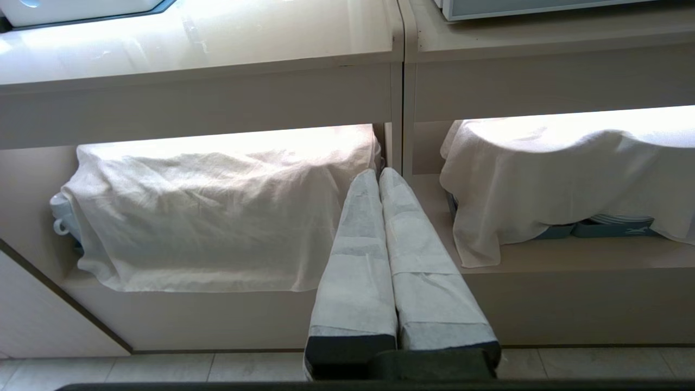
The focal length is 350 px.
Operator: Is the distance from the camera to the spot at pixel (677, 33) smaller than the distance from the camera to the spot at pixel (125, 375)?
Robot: yes
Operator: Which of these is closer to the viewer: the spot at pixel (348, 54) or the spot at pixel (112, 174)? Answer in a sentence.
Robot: Of the spot at pixel (348, 54) and the spot at pixel (112, 174), the one in front from the camera's view is the spot at pixel (348, 54).
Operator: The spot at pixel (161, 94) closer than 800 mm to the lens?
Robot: yes
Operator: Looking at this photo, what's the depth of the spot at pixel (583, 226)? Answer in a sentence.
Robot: The distance from the camera to the spot at pixel (583, 226) is 792 mm.
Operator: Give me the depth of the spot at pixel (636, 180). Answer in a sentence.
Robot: The camera is separated from the spot at pixel (636, 180) by 685 mm.
